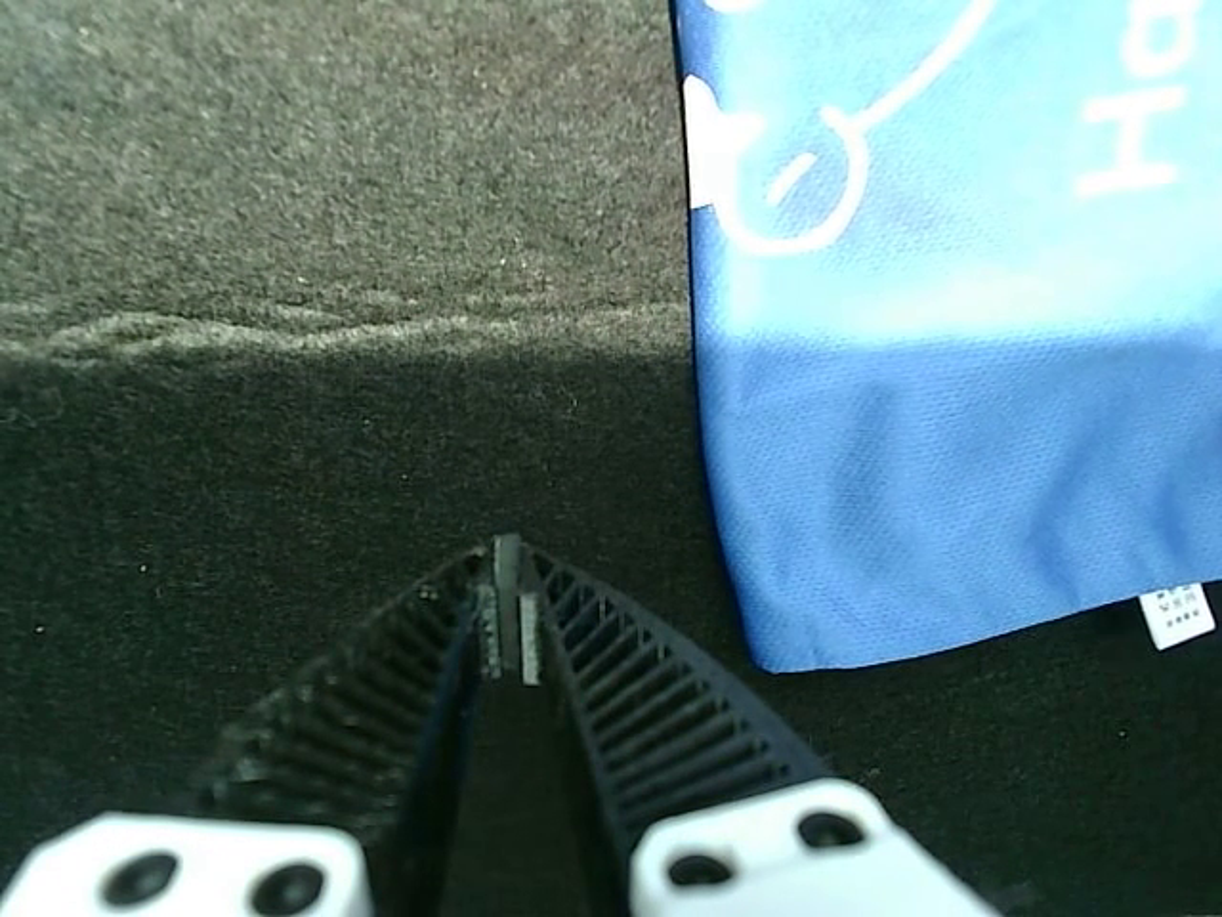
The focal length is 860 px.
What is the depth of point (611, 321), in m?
0.183
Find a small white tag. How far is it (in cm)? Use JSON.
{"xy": [1182, 612], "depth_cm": 21.6}
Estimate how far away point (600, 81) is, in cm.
16.9
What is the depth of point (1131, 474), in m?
0.202
